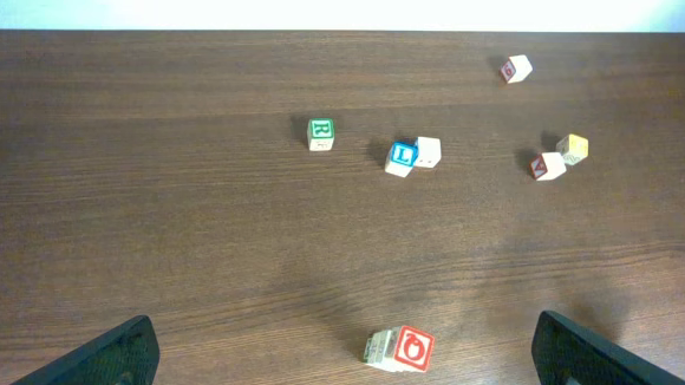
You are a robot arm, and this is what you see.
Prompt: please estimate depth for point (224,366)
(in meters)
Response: That's 0.396 m.

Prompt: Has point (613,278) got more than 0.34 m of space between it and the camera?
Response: yes

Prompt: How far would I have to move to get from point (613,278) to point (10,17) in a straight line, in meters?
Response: Straight line: 0.866 m.

